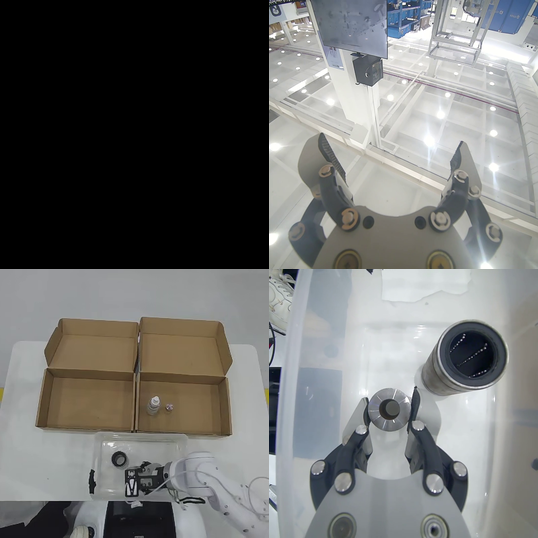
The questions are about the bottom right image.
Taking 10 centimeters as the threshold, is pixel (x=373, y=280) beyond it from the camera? Yes
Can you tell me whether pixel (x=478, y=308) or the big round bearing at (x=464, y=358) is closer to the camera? The big round bearing at (x=464, y=358)
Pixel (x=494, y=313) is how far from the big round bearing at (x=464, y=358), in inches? Roughly 4.1 inches
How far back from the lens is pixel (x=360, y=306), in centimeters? Roughly 15.0 centimeters
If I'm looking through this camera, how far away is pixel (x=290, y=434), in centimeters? Roughly 5.9 centimeters
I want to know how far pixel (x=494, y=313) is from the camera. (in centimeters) Roughly 15.1 centimeters
